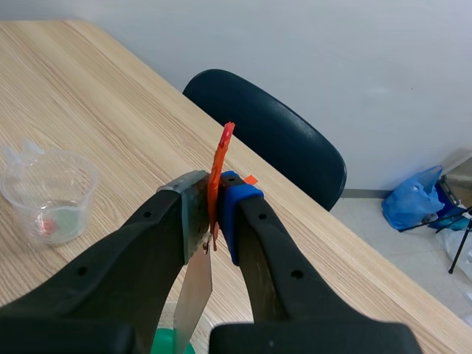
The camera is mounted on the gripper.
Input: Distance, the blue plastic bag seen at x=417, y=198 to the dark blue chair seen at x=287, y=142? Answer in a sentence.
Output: A straight line from the blue plastic bag seen at x=417, y=198 to the dark blue chair seen at x=287, y=142 would be 53.5in long.
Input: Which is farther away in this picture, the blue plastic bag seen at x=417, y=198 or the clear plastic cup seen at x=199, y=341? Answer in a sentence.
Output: Out of the blue plastic bag seen at x=417, y=198 and the clear plastic cup seen at x=199, y=341, the one further from the camera is the blue plastic bag.
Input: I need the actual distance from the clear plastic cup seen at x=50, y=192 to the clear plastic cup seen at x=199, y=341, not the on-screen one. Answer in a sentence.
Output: Taking depth into account, the clear plastic cup seen at x=50, y=192 and the clear plastic cup seen at x=199, y=341 are 11.1in apart.
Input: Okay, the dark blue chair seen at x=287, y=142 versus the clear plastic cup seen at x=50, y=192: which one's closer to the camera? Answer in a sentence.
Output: Of the dark blue chair seen at x=287, y=142 and the clear plastic cup seen at x=50, y=192, the camera is closer to the clear plastic cup.
